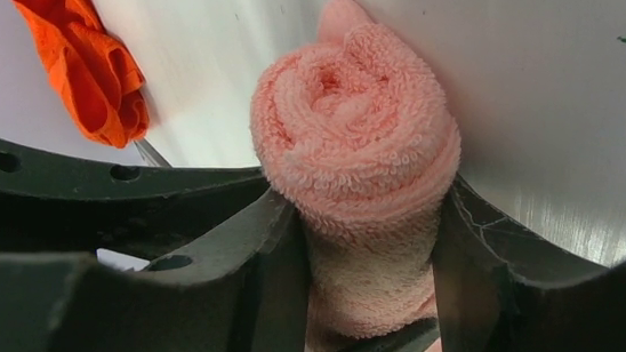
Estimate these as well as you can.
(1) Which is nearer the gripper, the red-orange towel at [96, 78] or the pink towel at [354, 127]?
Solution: pink towel
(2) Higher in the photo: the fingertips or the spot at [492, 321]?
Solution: the fingertips
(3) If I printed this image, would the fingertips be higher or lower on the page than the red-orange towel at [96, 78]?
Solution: lower
